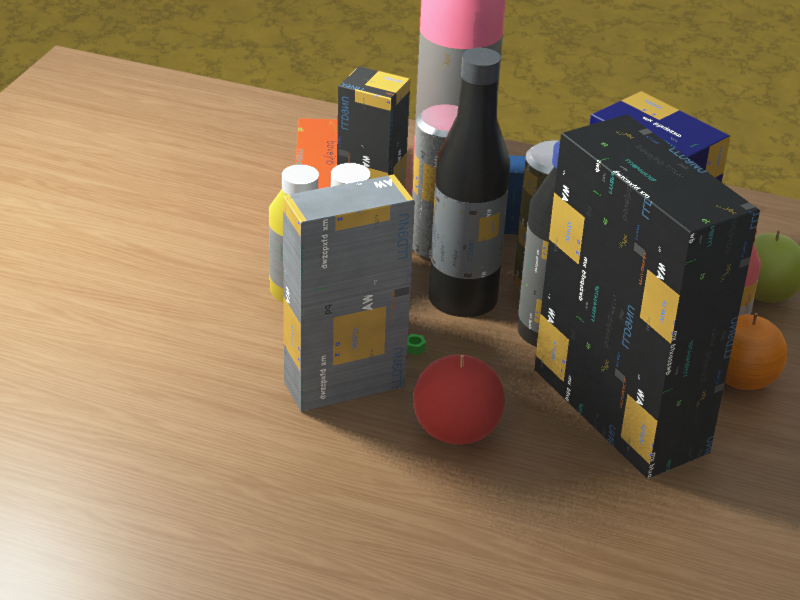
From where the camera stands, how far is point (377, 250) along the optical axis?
1173mm

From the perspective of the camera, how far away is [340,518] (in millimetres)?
1142

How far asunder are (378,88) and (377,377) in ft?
0.758

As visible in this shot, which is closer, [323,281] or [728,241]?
[728,241]

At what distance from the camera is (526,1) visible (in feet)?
11.267

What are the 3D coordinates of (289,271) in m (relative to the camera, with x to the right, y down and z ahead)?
(-0.083, -0.021, 1.184)

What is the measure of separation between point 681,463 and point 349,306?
27.8 cm

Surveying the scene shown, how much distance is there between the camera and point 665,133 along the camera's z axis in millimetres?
1295

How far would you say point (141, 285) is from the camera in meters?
1.363

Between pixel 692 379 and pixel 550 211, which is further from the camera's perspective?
pixel 550 211

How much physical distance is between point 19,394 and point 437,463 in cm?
33.3

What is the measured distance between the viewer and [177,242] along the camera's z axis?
1.417m

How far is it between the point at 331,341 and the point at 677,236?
285 millimetres

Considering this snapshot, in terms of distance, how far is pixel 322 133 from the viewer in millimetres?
1504

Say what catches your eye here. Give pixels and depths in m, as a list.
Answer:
- nut (416, 344): 1.297 m

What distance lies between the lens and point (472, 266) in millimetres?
1313

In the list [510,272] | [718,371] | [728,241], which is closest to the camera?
[728,241]

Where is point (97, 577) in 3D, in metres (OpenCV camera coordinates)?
(-0.208, 0.190, 1.086)
